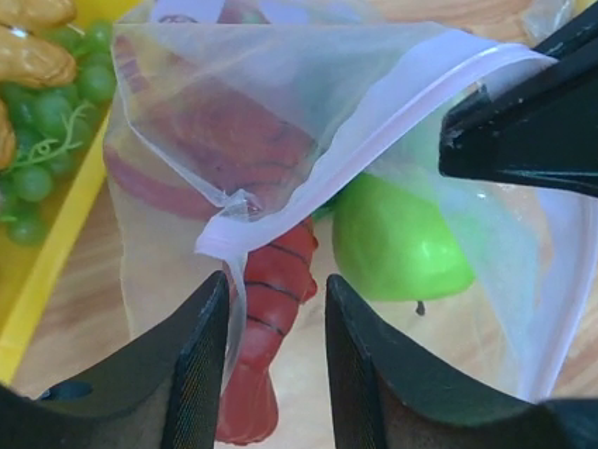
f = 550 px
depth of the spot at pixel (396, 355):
9.1 cm
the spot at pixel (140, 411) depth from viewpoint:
6.5 cm
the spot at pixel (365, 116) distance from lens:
11.2 cm
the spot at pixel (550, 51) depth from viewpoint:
11.1 cm
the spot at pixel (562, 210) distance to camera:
13.3 cm
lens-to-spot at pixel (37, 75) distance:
25.1 cm
